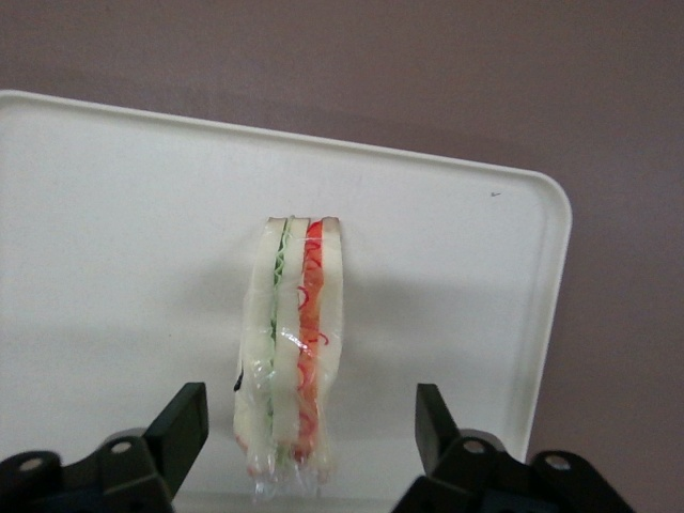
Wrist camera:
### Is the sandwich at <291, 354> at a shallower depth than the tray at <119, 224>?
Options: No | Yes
Yes

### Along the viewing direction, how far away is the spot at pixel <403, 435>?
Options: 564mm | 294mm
294mm

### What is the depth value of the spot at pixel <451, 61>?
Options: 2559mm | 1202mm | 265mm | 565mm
265mm

